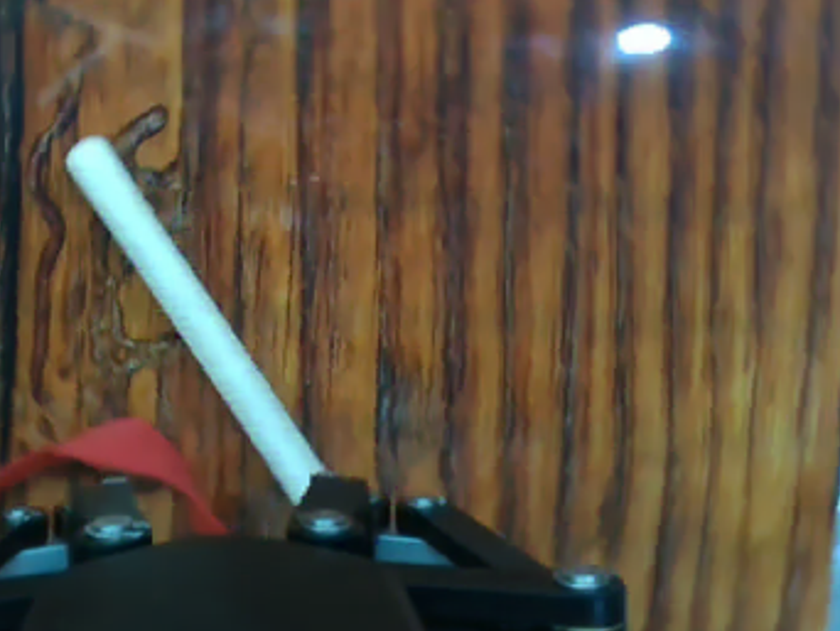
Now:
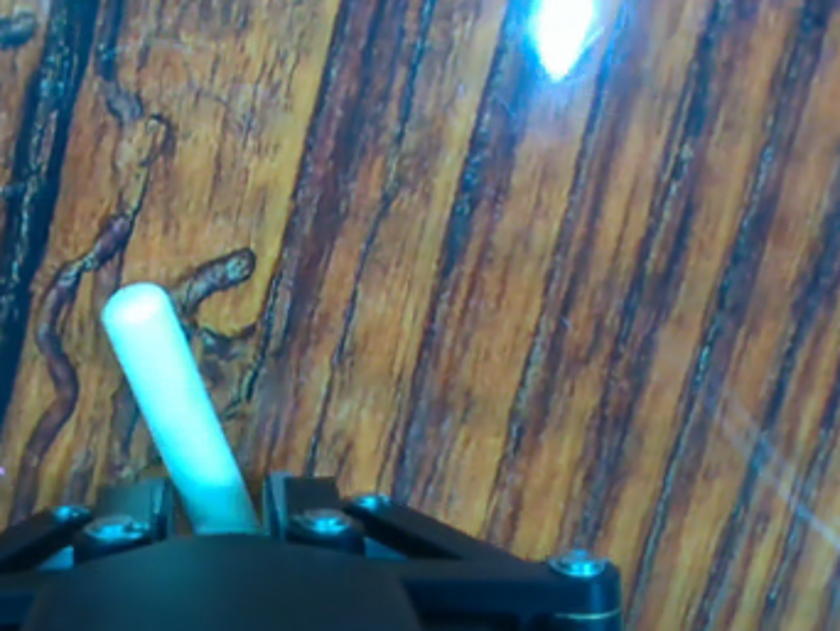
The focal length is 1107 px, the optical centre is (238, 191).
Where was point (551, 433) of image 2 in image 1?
[409, 211]
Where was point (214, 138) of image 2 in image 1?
[121, 32]
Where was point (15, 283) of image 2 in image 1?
[8, 153]
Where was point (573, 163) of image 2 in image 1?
[372, 5]
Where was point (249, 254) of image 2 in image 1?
[162, 108]
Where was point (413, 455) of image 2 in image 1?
[312, 241]
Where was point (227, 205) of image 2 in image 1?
[139, 76]
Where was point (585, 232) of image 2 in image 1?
[395, 54]
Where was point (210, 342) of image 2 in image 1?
[148, 177]
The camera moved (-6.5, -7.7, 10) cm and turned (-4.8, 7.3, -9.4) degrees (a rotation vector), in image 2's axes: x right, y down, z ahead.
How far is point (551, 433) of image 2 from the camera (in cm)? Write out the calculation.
Match in image 1: (409, 211)
Lens distortion: small
Corrected for the turn = (409, 211) rotated by (4.8, -7.3, 9.4) degrees = (269, 135)
Disparity in y = 135 - 433 = -298 px
Pixels from centre = 135 - 191 = -56 px
Depth = (focal length * move down - pixels from centre * move ahead) / disparity = (1107 * (-7.7) - (-56) * 10) / (-298) = (-8523.9 - (-560)) / (-298) = -7963.9 / (-298) = 26.7 cm
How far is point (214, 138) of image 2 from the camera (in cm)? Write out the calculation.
Match in image 1: (121, 32)
Lens distortion: small
Corrected for the turn = (121, 32) rotated by (4.8, -7.3, 9.4) degrees = (10, -98)
Disparity in y = -98 - 138 = -236 px
Pixels from centre = -98 - 191 = -289 px
Depth = (focal length * move down - pixels from centre * move ahead) / disparity = (1107 * (-7.7) - (-289) * 10) / (-236) = (-8523.9 - (-2890)) / (-236) = -5633.9 / (-236) = 23.9 cm
